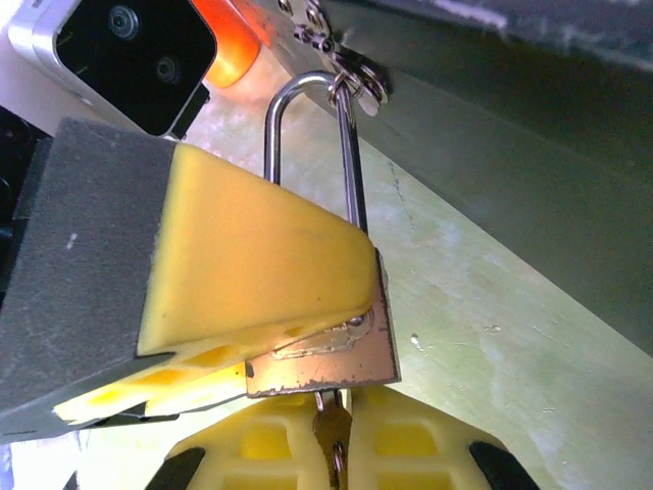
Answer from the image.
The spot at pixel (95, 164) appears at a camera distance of 70 mm.
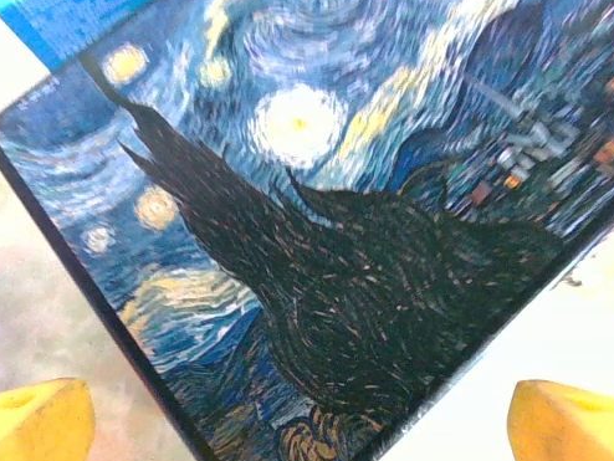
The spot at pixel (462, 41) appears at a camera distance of 166 mm.
